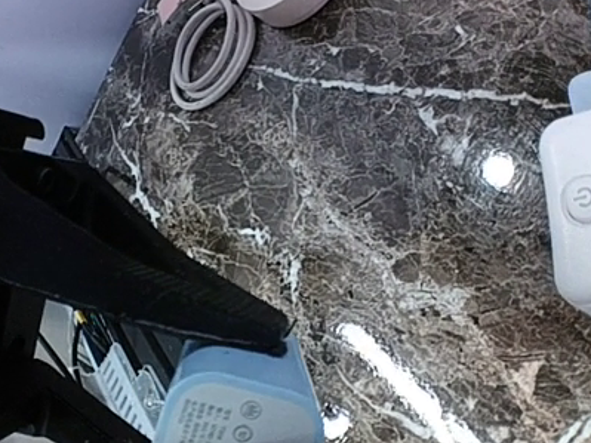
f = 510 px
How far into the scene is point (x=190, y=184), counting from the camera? 409 mm
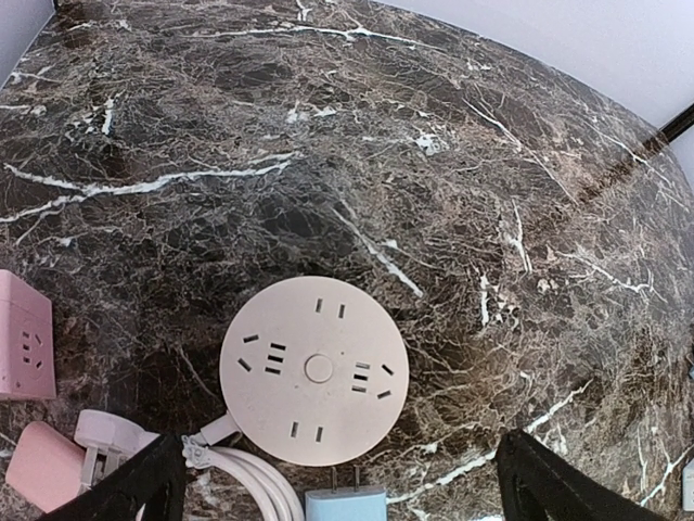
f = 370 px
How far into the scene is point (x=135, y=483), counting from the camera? 64 mm
